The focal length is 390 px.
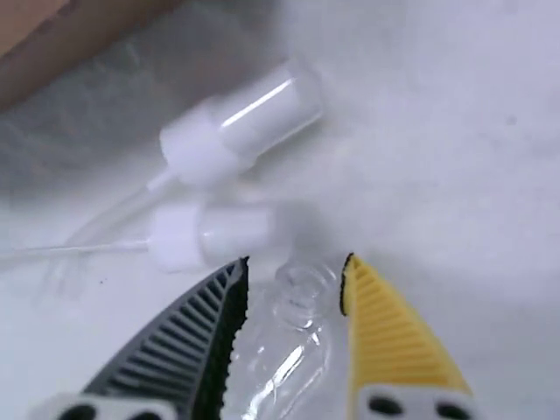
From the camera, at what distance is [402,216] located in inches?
4.87

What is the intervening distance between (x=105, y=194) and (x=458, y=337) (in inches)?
5.35

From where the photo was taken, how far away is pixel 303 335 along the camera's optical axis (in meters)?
0.155

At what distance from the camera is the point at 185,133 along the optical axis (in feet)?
0.368

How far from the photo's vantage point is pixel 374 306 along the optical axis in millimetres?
105

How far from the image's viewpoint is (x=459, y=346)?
0.139m

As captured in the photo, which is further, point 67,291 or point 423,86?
point 67,291

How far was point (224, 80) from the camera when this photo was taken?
0.385 ft

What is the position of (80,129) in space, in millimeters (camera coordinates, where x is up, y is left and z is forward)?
(28, 68, 135)

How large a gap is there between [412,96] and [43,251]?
15.4 cm

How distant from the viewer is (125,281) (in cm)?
16.1

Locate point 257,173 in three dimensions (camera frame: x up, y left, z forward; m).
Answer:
(0.012, 0.007, 0.128)

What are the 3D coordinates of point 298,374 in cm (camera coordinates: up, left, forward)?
(-6.7, -0.8, 16.2)

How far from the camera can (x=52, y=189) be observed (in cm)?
15.0

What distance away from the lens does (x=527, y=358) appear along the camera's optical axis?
0.443 feet

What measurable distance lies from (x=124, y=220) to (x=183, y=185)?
0.030 metres

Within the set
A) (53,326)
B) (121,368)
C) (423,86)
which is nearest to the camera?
(121,368)

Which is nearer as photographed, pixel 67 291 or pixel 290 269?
pixel 290 269

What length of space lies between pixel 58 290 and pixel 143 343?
10.4 cm

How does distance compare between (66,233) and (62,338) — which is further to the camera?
(62,338)

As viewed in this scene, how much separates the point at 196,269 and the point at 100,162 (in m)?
0.051

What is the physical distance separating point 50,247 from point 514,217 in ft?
0.559

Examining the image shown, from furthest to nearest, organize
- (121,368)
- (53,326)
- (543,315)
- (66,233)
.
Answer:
(53,326), (66,233), (543,315), (121,368)
